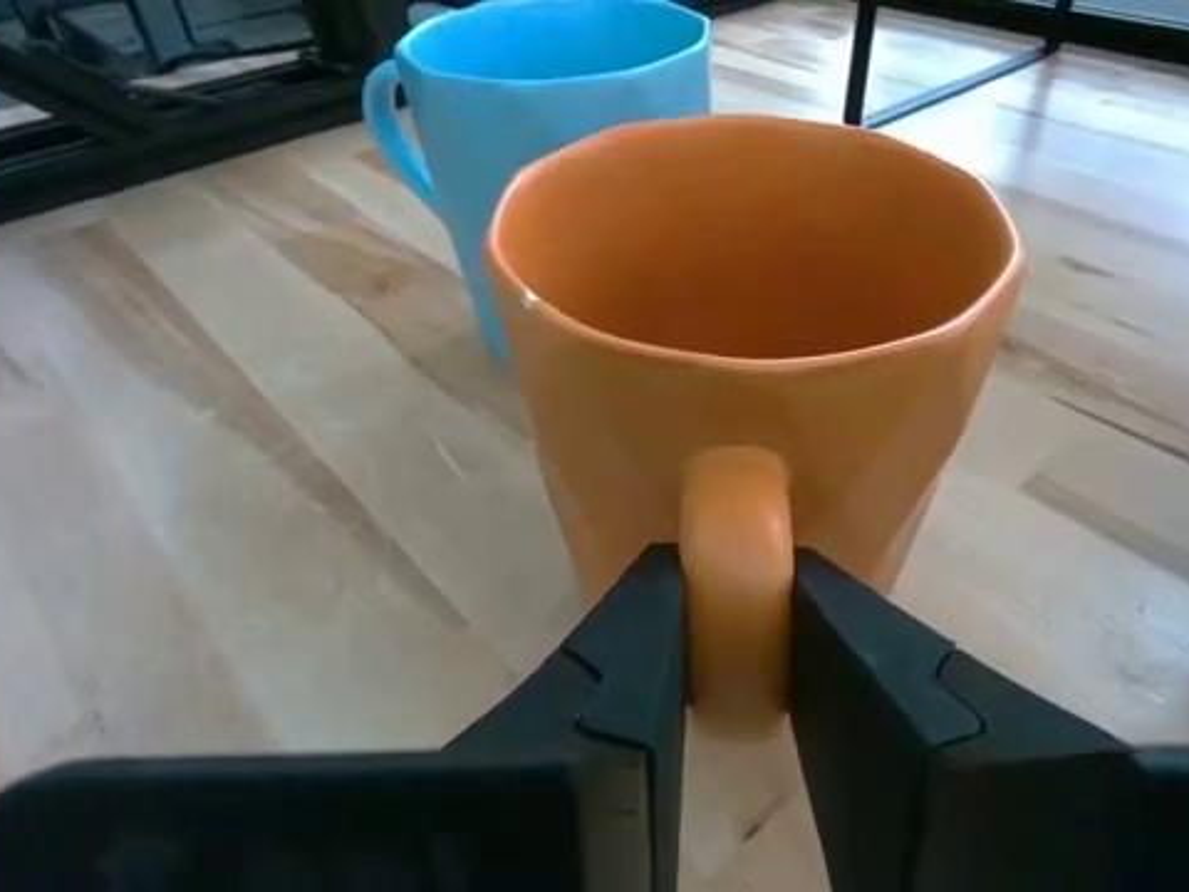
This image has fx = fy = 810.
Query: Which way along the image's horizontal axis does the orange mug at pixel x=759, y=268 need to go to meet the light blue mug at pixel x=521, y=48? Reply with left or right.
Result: Left.
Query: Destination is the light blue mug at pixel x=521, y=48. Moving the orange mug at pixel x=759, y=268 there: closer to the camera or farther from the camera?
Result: Farther.
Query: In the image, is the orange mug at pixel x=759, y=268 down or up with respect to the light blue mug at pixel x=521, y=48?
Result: Down.
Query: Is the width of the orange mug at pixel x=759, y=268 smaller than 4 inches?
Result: Yep.
